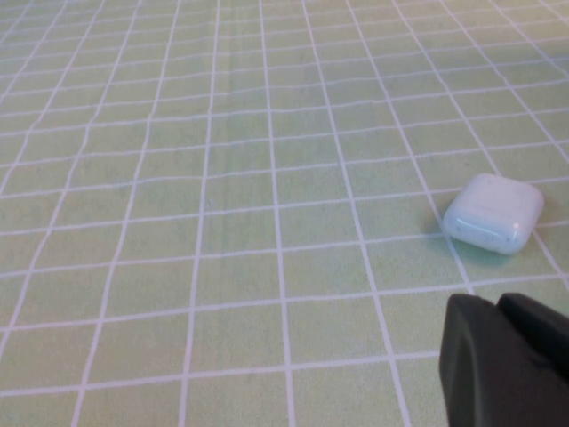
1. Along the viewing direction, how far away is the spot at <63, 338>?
11.1 in
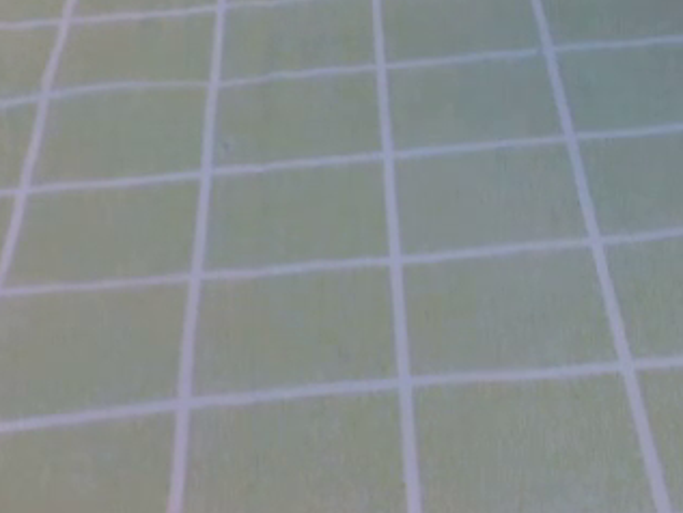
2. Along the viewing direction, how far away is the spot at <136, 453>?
11.1 in
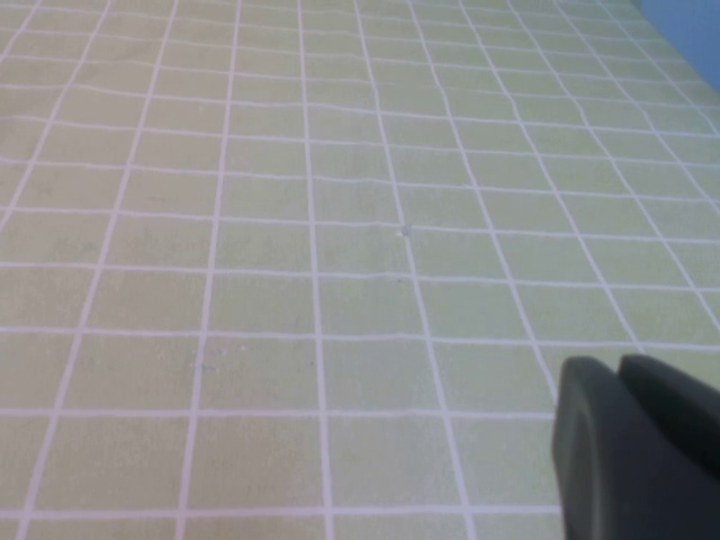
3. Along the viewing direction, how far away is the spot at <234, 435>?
10.4 in
